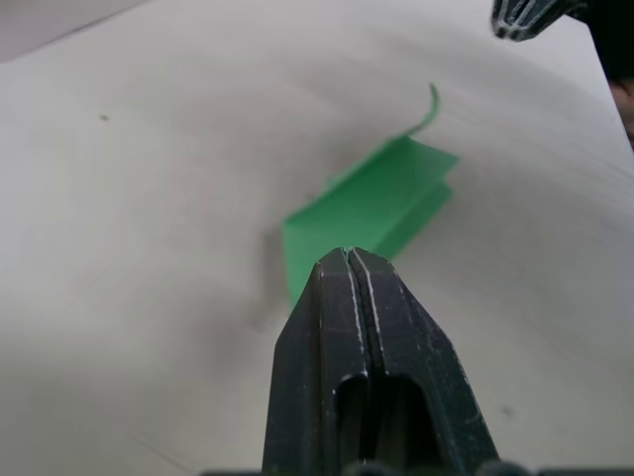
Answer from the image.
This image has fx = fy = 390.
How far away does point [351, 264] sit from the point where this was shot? Roughly 82 millimeters.
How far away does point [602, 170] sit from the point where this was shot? Roughly 307 millimeters.
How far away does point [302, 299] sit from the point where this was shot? Roughly 76 millimeters.
